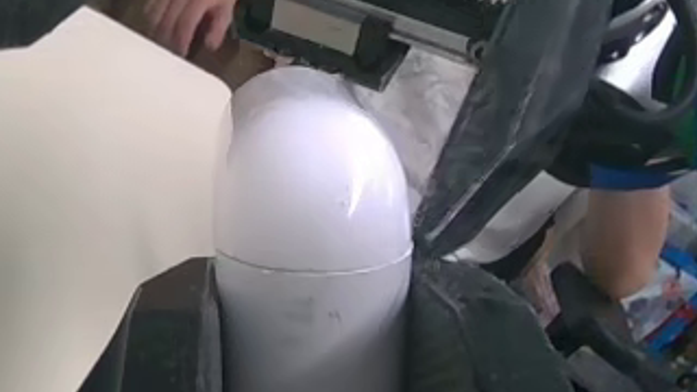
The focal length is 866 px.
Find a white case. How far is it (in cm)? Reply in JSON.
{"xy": [306, 279], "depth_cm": 8.3}
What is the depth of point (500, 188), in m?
0.125
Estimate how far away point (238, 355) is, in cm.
8.6
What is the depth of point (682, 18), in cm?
23.7
